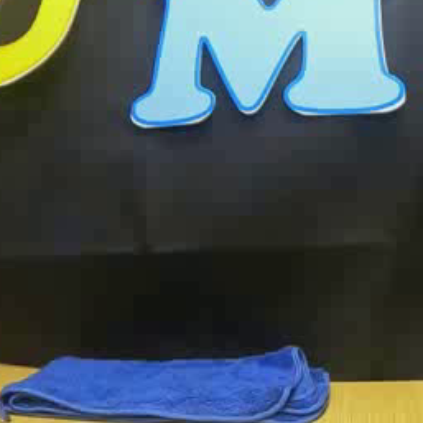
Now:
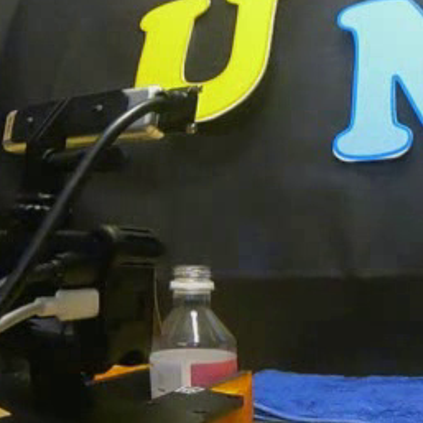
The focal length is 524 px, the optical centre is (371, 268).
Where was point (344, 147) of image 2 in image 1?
[142, 112]
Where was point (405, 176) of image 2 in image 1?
[206, 144]
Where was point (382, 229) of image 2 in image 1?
[177, 201]
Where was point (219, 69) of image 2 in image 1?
[23, 32]
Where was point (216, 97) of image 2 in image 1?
[15, 61]
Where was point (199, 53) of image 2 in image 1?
[6, 15]
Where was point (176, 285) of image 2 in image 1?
out of view
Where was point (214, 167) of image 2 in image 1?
[8, 136]
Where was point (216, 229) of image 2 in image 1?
[4, 203]
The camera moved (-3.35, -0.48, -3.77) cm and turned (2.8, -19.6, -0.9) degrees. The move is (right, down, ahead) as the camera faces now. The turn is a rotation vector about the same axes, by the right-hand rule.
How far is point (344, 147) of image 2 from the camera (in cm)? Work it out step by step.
Match in image 1: (142, 112)
Lens distortion: too large to triangulate
Estimated depth ≈ 72.3 cm
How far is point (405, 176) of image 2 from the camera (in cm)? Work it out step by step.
Match in image 1: (206, 144)
Lens distortion: too large to triangulate
Estimated depth ≈ 70.4 cm
